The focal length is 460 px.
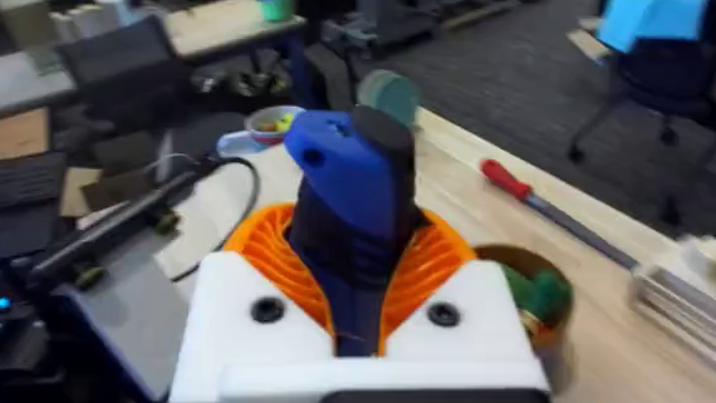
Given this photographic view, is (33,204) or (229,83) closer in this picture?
(33,204)

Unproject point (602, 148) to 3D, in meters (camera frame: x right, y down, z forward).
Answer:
(1.282, -0.278, 2.429)

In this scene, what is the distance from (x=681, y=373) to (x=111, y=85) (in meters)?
2.131

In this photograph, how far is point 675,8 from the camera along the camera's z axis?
1566 millimetres

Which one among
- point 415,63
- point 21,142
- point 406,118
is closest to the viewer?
point 406,118

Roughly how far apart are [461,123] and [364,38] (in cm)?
165.1

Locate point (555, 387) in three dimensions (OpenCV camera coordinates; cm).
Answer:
(21.1, 19.9, 50.0)

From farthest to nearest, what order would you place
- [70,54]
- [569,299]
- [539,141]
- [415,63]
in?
[415,63]
[539,141]
[70,54]
[569,299]

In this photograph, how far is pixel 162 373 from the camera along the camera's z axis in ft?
1.061

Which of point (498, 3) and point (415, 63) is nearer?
point (415, 63)

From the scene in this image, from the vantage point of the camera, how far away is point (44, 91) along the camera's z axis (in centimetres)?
188.6

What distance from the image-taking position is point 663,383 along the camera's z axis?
49.0 cm

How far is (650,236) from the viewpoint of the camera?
66.0 centimetres

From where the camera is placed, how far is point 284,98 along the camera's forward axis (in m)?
2.899

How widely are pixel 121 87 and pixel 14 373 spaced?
190.0cm

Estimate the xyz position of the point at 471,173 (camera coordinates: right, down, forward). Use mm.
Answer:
(207, -51, 842)

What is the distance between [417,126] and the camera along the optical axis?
1002 millimetres

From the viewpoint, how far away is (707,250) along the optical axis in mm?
521

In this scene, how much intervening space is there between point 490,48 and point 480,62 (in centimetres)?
33.2

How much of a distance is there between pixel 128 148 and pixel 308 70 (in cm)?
139.2

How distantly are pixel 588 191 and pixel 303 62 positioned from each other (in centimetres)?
155.3

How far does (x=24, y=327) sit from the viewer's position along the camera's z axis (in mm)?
382

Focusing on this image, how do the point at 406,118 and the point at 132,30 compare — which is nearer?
the point at 406,118
